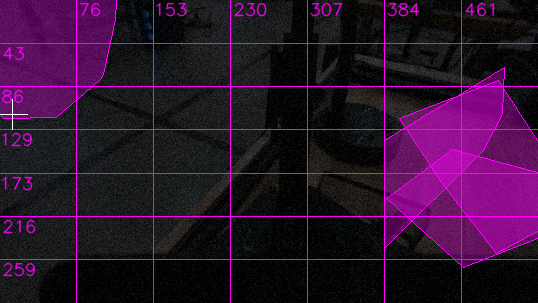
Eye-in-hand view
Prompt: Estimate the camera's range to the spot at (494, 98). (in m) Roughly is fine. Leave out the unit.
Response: 0.5

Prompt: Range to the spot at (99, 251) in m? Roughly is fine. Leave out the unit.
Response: 1.2

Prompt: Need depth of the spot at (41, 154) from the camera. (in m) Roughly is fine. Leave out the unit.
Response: 1.6

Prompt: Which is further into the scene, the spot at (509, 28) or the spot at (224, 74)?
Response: spot at (224, 74)

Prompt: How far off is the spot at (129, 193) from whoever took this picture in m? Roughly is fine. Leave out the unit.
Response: 1.4

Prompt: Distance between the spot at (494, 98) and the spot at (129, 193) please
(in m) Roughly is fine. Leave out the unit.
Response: 1.5

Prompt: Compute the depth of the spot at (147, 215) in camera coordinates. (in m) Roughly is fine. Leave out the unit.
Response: 1.3

